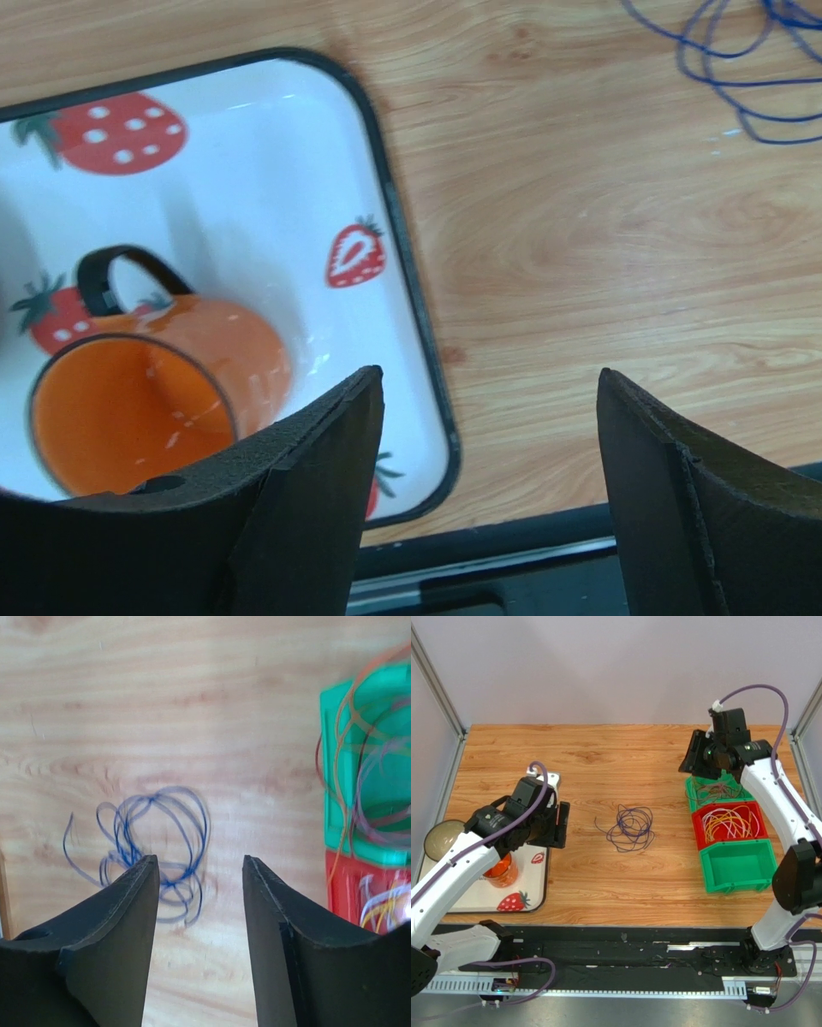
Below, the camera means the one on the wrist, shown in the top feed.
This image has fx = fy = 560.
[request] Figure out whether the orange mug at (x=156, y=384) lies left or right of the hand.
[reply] Left.
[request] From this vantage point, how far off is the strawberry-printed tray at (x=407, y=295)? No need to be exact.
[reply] About 0.31 meters.
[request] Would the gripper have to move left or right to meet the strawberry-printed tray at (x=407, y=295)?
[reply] Left.
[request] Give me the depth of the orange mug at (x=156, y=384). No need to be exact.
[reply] About 0.31 meters.
